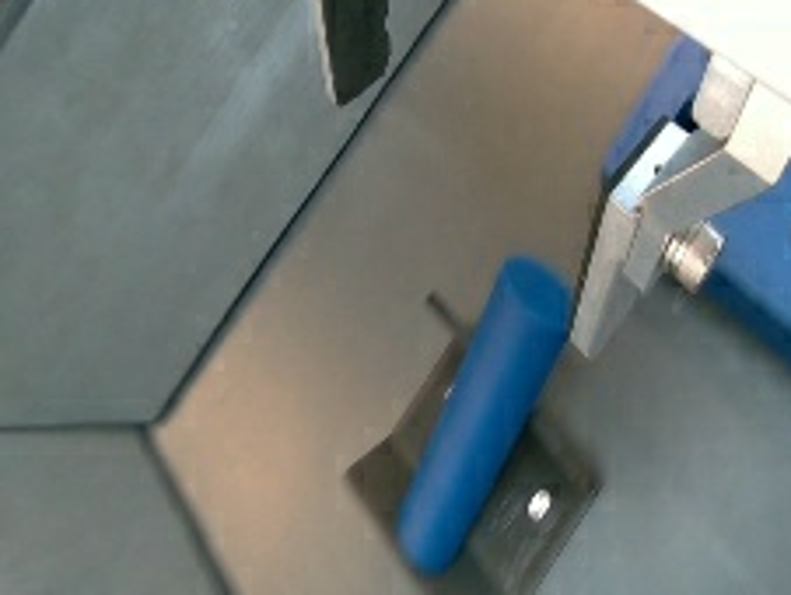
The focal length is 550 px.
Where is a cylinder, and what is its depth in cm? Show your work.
Pixel: (519, 341)
Opposite edges: (445, 401), (519, 433)
Apparent size = √((519 - 445)² + (433 - 401)²) = 81 px
Real size ≈ 4.0 cm
Distance from the camera = focal length · real size / apparent size = 550 · 4.0 / 81 = 27.2 cm
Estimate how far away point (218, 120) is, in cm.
40.8
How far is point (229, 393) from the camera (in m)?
0.43
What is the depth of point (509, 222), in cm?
38.6
